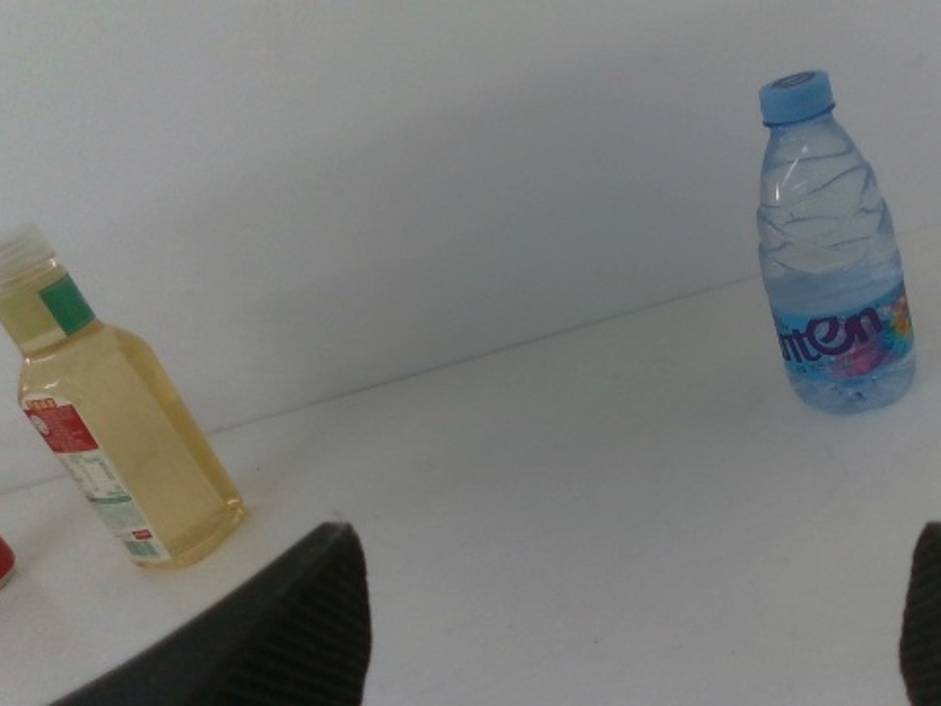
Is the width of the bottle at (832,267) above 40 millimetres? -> yes
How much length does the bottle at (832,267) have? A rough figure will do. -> roughly 163 millimetres
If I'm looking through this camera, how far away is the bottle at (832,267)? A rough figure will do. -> roughly 403 millimetres
